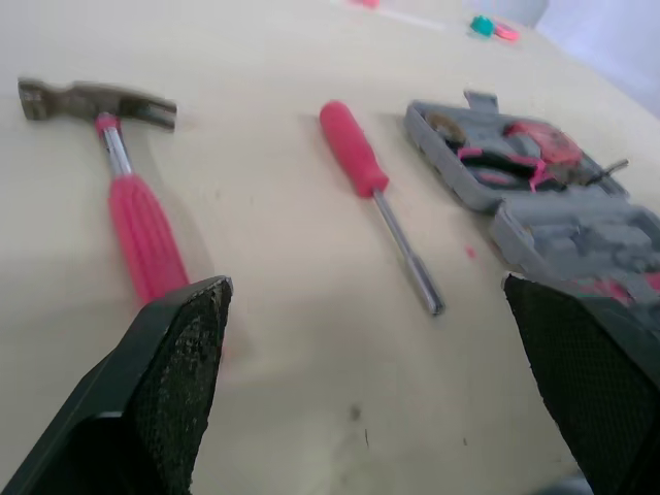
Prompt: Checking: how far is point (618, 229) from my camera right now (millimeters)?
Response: 289 millimeters

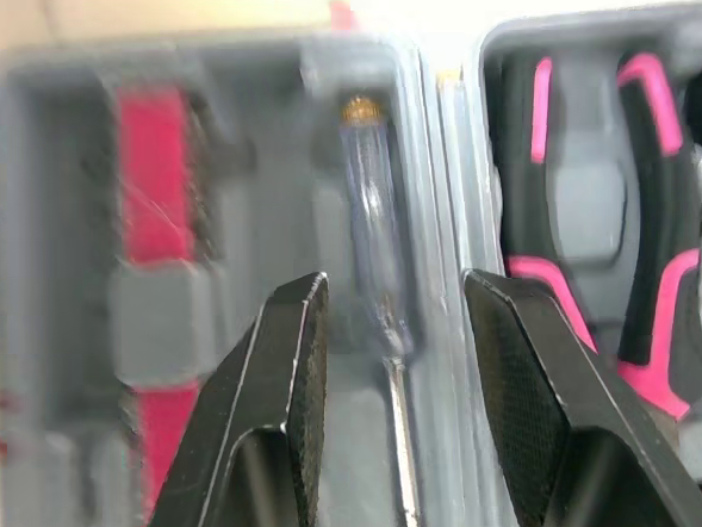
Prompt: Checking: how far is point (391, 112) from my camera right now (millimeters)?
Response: 120 millimeters

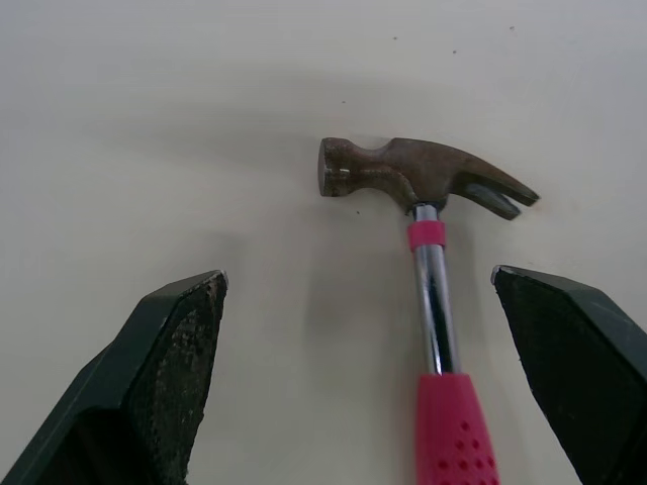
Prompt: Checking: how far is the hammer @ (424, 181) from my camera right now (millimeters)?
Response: 127 millimeters

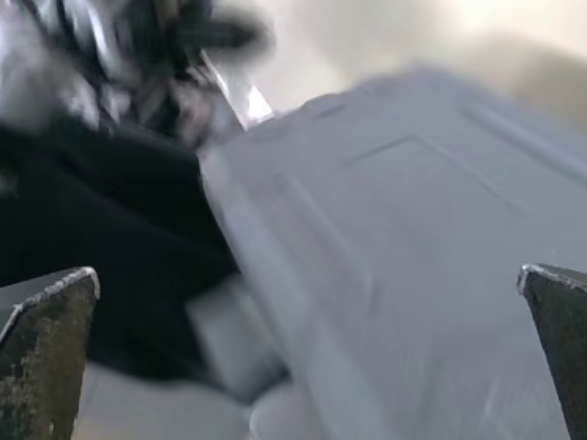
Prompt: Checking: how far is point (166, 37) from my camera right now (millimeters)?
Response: 367 millimeters

